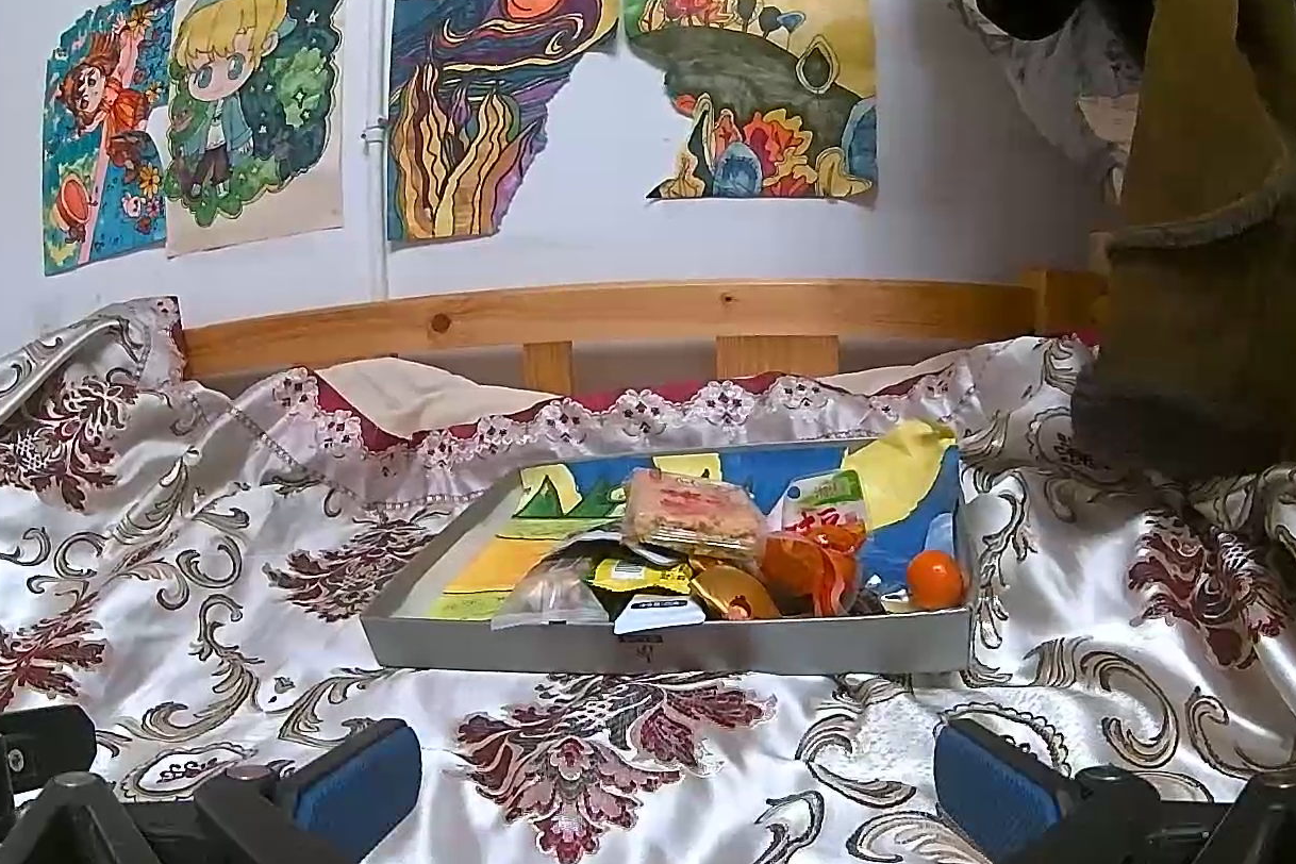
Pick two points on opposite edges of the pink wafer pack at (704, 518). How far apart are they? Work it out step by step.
True span ≈ 8.1 cm
Opposite edges: (626, 503), (766, 530)
Span in pixels = √((766 - 626)² + (530 - 503)²) = 143 px
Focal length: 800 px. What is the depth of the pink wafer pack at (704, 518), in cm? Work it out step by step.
Distance from the camera = focal length × true span / span in pixels = 800 × 8.1 / 143 = 45.3 cm
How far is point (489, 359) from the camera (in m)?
0.77
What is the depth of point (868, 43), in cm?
71.1
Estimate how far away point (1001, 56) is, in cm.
61.7
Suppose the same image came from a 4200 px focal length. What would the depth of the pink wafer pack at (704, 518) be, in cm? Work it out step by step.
Distance from the camera = focal length × true span / span in pixels = 4200 × 8.1 / 143 = 237.9 cm
